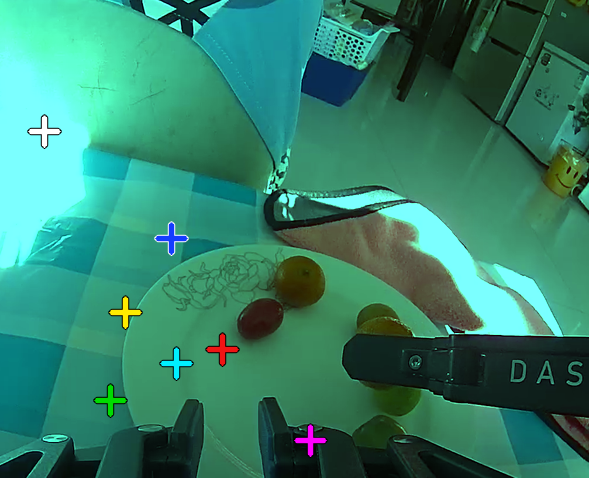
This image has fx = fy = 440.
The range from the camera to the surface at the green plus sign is 18.6 cm.
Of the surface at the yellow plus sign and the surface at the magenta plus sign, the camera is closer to the surface at the magenta plus sign.
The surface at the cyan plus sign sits 20.6 cm from the camera.
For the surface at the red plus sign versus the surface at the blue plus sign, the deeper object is the surface at the blue plus sign.
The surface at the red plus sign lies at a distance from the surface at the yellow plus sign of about 6.1 cm.
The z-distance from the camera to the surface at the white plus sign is 33.5 cm.
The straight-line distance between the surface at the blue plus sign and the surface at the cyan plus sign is 11.9 cm.
